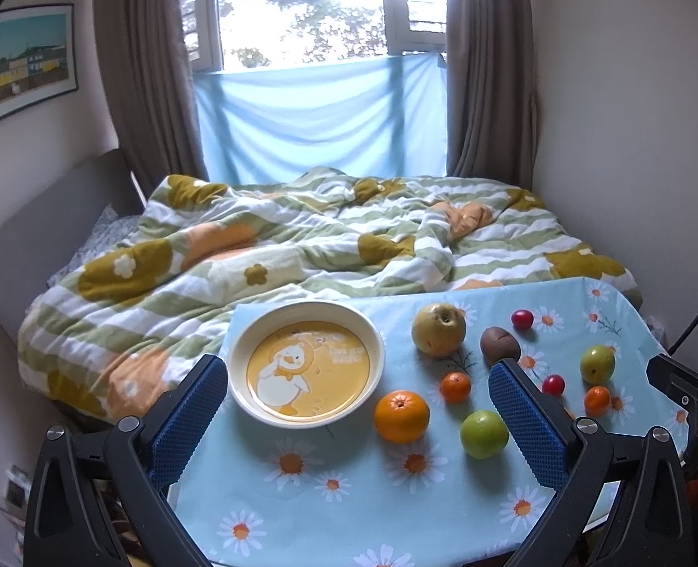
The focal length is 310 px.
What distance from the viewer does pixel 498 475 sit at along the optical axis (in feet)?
0.832

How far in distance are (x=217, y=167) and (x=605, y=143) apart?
1.812m

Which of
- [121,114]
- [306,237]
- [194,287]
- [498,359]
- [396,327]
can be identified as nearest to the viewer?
[498,359]

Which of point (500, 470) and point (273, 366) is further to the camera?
point (273, 366)

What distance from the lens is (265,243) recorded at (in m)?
0.968

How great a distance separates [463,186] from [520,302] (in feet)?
3.165

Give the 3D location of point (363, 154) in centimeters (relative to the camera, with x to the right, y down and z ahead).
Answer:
(7.3, -67.3, 152.4)

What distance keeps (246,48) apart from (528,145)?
150.7 cm

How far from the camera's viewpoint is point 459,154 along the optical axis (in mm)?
1406

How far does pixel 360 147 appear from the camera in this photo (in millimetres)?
1503

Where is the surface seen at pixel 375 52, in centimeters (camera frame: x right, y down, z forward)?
(12.4, -115.9, 124.2)

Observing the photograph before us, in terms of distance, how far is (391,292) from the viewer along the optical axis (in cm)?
68.3

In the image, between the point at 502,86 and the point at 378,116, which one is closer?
the point at 502,86

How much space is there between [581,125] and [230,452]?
1.422 metres

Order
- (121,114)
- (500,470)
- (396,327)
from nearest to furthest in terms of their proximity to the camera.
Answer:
(500,470)
(396,327)
(121,114)

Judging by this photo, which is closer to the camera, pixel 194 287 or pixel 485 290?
pixel 485 290

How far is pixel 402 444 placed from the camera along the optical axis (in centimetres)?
30.4

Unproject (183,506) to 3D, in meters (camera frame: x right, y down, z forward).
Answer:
(-0.186, 0.251, 0.241)

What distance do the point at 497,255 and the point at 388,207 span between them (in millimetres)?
455

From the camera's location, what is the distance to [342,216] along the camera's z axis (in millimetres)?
1141

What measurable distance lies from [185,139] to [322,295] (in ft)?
3.809

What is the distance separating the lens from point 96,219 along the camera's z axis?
103.6 cm

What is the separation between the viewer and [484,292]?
1.580ft
